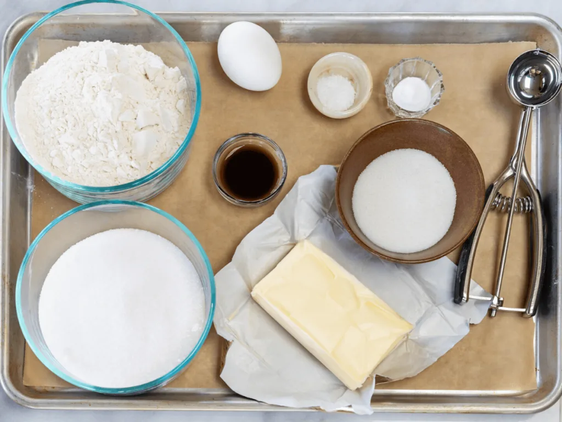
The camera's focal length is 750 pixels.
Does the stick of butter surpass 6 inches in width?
no
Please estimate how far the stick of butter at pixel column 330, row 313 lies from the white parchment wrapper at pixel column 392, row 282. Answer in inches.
about 2.3 inches
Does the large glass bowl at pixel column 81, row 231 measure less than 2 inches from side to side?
no
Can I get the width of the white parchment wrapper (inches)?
about 8.6 inches
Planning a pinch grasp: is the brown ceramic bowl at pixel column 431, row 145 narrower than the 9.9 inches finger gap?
yes
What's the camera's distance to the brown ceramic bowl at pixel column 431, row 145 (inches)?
about 23.5 inches
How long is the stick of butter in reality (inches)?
about 4.3 inches
